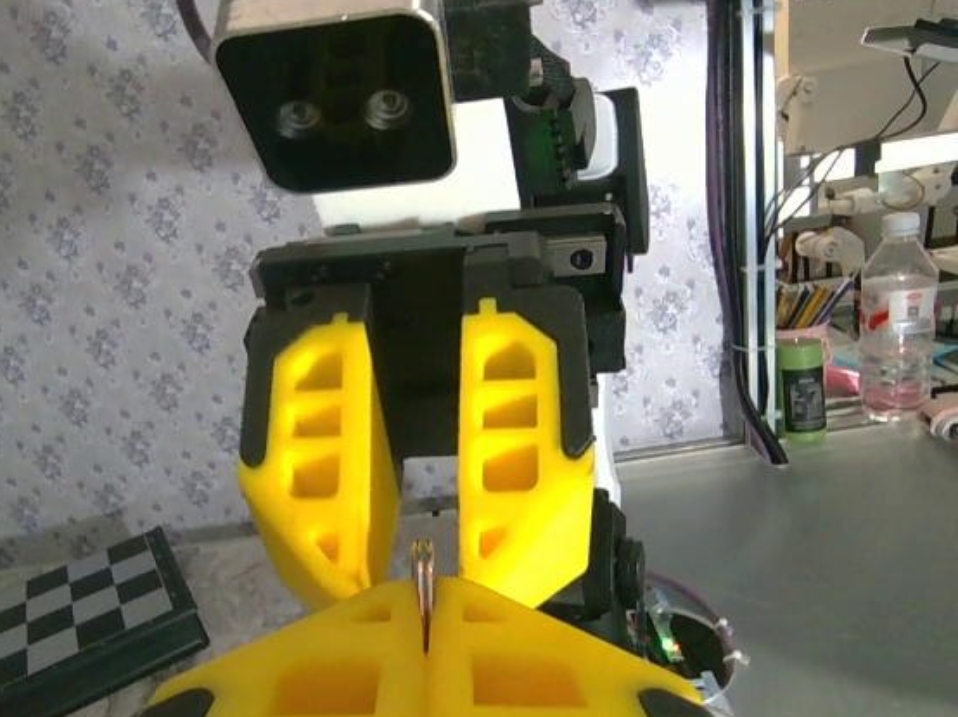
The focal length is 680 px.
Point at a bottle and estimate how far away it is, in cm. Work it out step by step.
Pixel: (898, 275)
Opposite edges: (894, 419), (902, 214)
Apparent size = sqrt((902 - 894)^2 + (419 - 214)^2) = 205 px
Actual size ≈ 22.4 cm
Distance = focal length * actual size / apparent size = 680 * 22.4 / 205 = 74.3 cm
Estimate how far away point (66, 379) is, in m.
0.797
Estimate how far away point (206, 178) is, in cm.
71.6
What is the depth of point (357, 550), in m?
0.123
